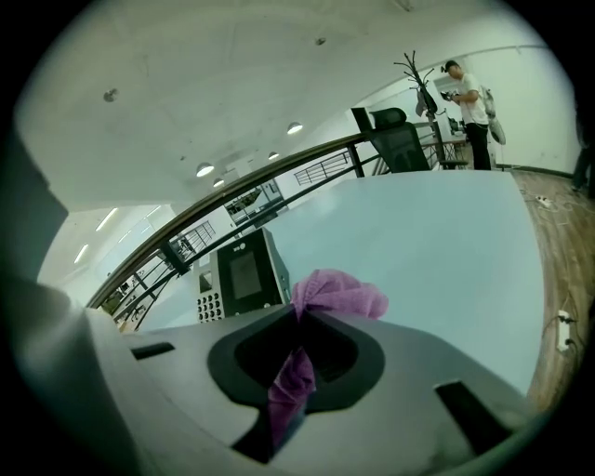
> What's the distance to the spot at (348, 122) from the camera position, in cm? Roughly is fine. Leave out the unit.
333
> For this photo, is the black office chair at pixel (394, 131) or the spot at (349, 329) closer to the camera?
spot at (349, 329)
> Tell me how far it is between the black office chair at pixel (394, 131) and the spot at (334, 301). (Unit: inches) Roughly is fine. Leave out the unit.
52
